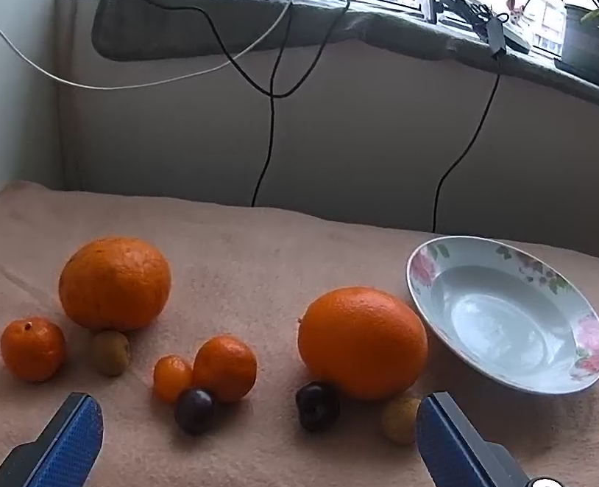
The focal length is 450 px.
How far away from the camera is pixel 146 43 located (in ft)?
1.526

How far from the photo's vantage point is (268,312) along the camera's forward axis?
31.1cm

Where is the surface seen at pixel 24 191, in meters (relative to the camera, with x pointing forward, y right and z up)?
(0.392, -0.273, 0.056)

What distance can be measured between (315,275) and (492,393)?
16.2 cm

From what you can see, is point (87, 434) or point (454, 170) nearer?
point (87, 434)

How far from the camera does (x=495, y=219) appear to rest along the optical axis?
1.996ft

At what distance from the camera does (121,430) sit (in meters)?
0.211

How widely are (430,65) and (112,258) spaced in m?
0.429

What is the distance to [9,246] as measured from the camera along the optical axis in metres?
0.320

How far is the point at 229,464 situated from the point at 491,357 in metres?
0.202

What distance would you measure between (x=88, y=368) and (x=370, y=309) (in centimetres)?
16.9

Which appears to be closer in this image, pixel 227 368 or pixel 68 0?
pixel 227 368

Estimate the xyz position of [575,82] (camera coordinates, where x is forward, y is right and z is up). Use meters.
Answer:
(0.514, 0.384, 0.225)

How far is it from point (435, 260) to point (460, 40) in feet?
0.986

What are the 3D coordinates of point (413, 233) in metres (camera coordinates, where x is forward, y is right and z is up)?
(0.447, 0.115, 0.011)

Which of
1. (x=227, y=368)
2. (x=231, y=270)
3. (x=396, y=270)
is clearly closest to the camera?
(x=227, y=368)

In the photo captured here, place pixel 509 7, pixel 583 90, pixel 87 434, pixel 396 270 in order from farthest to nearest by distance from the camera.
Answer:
pixel 509 7 > pixel 583 90 > pixel 396 270 > pixel 87 434

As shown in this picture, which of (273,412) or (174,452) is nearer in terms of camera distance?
(174,452)

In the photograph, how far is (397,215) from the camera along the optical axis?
0.591 meters

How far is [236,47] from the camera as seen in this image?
47.4 cm

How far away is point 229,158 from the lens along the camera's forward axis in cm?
54.0

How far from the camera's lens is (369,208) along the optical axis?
584 mm

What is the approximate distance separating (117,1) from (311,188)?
33.0 cm
